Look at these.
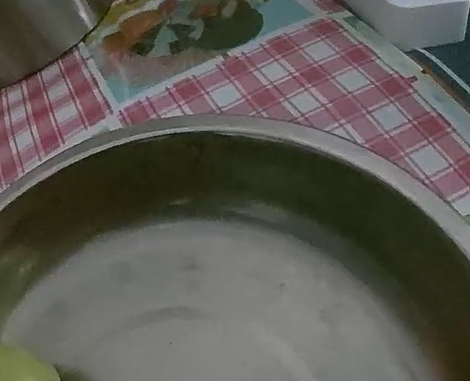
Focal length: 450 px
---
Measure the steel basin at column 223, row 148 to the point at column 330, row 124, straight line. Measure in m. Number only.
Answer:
0.056
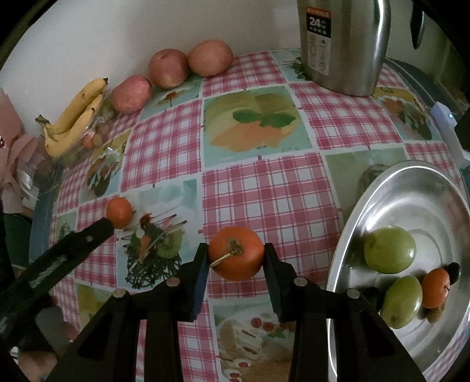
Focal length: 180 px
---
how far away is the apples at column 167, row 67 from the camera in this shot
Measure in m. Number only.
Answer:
0.218
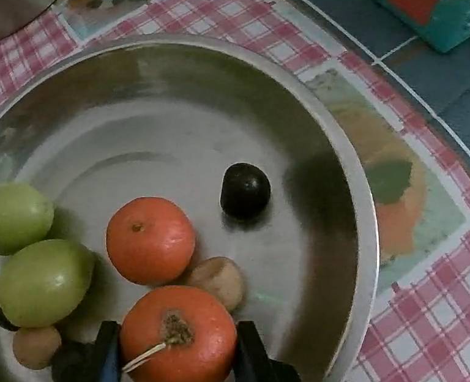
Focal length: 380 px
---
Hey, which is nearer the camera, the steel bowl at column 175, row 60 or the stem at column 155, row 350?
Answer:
stem
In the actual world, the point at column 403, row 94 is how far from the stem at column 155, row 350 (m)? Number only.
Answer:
0.190
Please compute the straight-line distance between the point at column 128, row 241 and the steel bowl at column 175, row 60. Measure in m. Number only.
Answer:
0.104
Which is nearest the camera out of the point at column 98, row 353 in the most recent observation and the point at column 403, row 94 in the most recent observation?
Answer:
point at column 98, row 353 in the most recent observation
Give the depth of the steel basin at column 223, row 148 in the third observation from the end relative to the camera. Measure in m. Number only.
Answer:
0.154
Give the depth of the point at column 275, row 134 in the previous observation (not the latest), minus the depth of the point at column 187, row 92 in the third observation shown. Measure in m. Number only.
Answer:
-0.027
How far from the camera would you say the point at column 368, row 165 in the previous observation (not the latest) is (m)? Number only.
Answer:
0.143
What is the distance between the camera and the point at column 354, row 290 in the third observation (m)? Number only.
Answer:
0.132
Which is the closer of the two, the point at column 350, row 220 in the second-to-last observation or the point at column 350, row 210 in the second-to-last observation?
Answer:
point at column 350, row 220 in the second-to-last observation
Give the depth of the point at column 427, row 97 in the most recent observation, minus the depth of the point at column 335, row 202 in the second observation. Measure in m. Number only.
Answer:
0.057
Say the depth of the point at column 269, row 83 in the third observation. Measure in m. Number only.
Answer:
0.175
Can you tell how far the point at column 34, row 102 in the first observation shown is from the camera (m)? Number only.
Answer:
0.238
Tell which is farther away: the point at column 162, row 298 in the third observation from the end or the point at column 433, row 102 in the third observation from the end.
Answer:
point at column 433, row 102 in the third observation from the end
